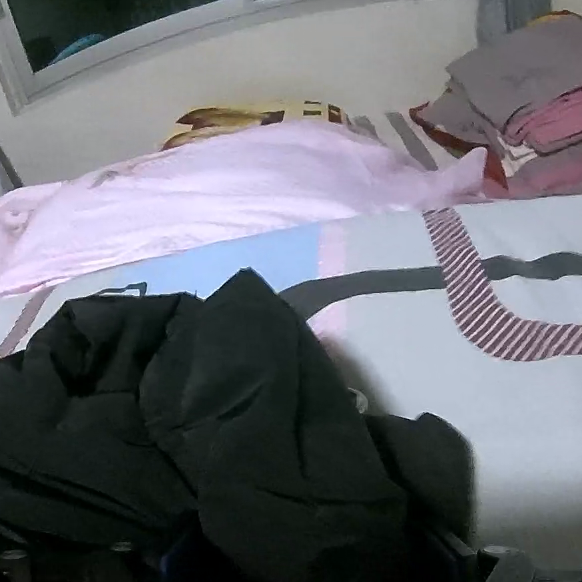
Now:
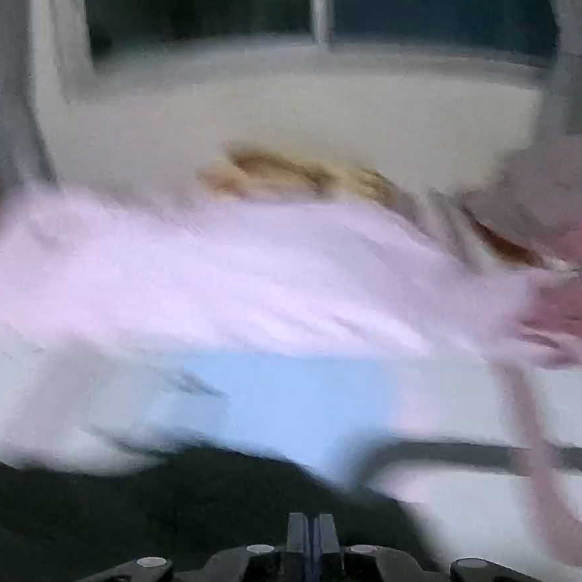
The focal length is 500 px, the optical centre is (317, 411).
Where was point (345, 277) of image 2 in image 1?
[282, 180]
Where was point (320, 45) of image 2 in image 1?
[249, 0]
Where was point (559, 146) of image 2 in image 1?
[501, 45]
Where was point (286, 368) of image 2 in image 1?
[218, 254]
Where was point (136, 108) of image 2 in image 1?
[84, 97]
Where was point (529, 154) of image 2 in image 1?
[473, 57]
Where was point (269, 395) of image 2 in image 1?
[202, 277]
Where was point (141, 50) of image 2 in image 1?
[76, 43]
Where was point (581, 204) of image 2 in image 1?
[530, 91]
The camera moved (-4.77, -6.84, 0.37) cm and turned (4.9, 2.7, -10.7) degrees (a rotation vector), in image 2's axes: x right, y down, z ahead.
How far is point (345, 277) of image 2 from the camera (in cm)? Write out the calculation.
Match in image 1: (282, 180)
Lens distortion: too large to triangulate
Depth ≈ 50.4 cm
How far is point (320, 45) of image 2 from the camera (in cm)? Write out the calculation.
Match in image 1: (249, 0)
Lens distortion: too large to triangulate
Depth ≈ 118.7 cm
